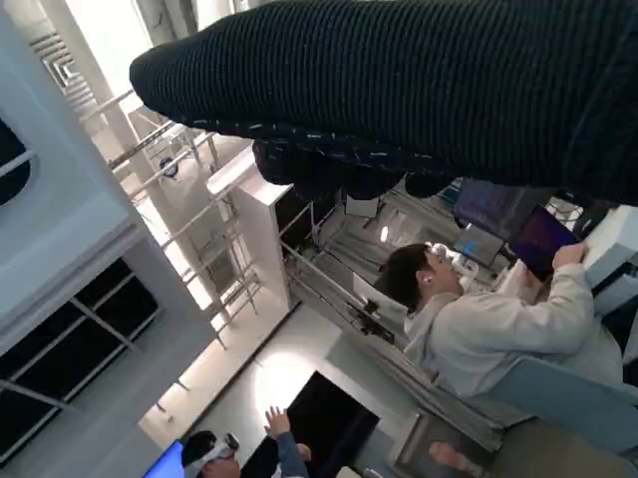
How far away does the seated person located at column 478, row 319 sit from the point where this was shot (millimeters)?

The depth is 1044 millimeters.

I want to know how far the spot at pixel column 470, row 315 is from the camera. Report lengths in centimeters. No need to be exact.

Around 106 centimeters.

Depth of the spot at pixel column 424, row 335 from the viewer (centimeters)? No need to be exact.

It's roughly 115 centimeters from the lens.

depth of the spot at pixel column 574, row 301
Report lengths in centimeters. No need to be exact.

102 centimeters.

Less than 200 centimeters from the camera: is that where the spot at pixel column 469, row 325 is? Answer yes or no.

yes

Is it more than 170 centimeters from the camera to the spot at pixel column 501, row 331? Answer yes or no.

no

